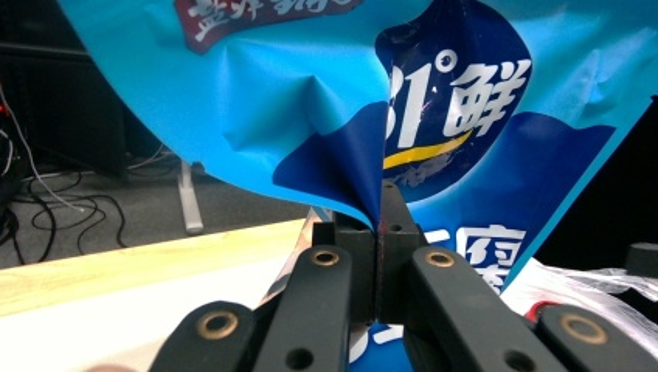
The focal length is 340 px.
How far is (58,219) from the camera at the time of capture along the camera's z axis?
136.3 cm

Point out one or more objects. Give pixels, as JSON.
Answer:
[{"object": "blue snack bag", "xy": [404, 99]}]

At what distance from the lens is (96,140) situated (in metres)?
1.424

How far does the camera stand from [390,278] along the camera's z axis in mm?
80

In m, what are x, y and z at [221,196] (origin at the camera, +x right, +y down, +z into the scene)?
(-0.566, 0.042, 1.729)

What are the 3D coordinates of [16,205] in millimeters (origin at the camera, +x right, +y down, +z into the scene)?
(-1311, 72, 1386)

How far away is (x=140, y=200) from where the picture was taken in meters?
1.567

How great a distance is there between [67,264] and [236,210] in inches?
49.34

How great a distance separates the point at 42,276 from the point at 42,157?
1.629 m

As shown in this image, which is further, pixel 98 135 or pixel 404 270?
pixel 98 135

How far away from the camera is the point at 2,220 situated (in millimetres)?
1285

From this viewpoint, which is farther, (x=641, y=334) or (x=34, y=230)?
(x=34, y=230)

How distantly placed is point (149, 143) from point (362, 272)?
2.006m

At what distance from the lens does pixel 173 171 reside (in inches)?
72.35

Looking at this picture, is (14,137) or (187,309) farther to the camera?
(14,137)

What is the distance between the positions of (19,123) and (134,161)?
47.8 cm

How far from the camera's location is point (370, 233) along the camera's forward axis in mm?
79

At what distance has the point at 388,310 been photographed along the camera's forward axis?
0.081 meters
